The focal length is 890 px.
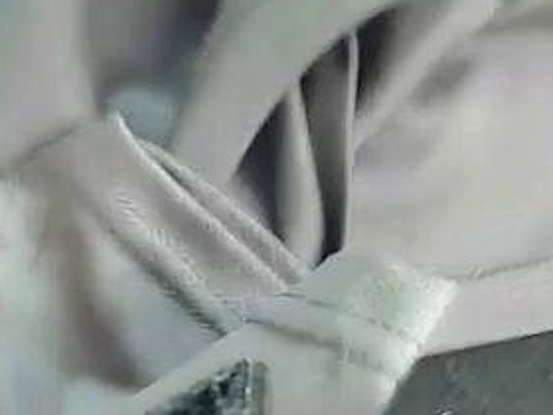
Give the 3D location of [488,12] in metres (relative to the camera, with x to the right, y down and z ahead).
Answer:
(0.050, -0.045, 0.212)

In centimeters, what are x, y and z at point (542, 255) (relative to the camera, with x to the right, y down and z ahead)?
(6.7, 1.2, 22.4)

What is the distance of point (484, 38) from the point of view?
0.712 feet

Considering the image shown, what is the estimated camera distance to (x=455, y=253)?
221mm

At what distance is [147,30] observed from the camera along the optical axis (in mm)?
210

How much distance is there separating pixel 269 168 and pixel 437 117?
0.043m

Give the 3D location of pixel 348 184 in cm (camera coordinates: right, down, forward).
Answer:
(1.7, -0.5, 21.3)

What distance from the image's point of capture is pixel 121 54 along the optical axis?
21.0cm

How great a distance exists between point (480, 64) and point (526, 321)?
6.5cm

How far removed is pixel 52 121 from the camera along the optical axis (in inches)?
7.75

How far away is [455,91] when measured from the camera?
0.714ft

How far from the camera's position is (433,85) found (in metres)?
0.217

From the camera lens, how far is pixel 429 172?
21.9 cm

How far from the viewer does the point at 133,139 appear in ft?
0.630
